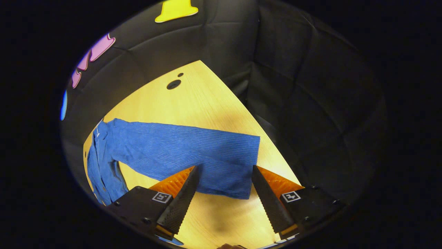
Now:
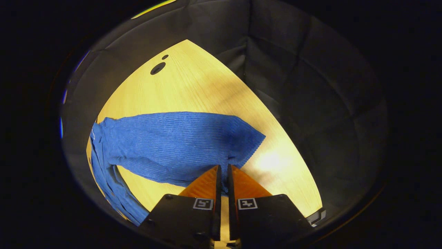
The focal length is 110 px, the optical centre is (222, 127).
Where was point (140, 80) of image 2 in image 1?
[156, 91]
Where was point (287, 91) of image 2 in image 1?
[283, 115]
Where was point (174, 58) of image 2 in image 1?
[188, 77]
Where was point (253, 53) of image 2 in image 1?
[256, 80]
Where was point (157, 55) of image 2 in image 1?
[173, 71]
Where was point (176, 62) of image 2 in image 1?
[191, 82]
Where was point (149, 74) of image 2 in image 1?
[165, 88]
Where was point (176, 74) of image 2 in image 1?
[190, 93]
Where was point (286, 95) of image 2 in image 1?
[282, 119]
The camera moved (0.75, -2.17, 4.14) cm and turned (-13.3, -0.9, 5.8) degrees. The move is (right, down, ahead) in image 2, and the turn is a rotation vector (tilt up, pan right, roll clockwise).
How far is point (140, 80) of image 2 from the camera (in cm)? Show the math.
Same point in image 1: (156, 91)
Lens distortion: too large to triangulate
Depth by eye ≈ 22.6 cm
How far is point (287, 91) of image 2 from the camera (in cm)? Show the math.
Same point in image 1: (283, 115)
Lens distortion: too large to triangulate
Depth by eye ≈ 40.1 cm
